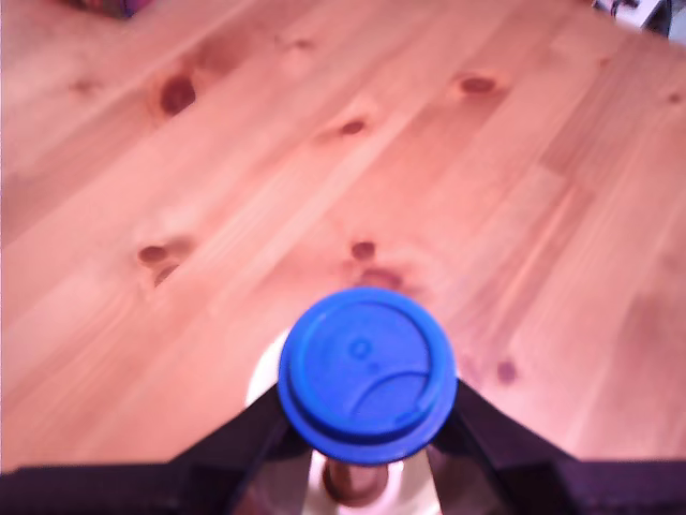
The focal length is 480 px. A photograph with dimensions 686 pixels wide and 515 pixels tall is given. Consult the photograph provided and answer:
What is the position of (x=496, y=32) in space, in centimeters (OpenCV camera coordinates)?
(13.0, -19.7, 41.9)

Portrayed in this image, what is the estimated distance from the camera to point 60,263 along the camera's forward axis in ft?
0.967

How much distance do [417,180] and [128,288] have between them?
7.78 inches

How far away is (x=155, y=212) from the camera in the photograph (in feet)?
1.034

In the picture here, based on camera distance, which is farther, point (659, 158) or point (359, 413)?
point (659, 158)

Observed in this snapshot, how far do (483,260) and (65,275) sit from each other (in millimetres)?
254

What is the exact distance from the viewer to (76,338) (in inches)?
10.67

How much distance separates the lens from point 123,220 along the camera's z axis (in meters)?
0.312

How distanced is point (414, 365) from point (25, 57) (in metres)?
0.442

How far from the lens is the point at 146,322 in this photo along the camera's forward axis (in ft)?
0.908

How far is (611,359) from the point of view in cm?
27.3

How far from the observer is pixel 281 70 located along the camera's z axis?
38.9cm

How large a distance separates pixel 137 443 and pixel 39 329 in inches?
3.58

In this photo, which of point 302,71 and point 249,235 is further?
point 302,71

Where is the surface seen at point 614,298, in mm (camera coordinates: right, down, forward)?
(161, 22, 292)

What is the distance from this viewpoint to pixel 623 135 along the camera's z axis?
1.180ft

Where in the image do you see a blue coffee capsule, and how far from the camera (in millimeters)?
(367, 371), 95 millimeters

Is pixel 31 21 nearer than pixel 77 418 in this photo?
No
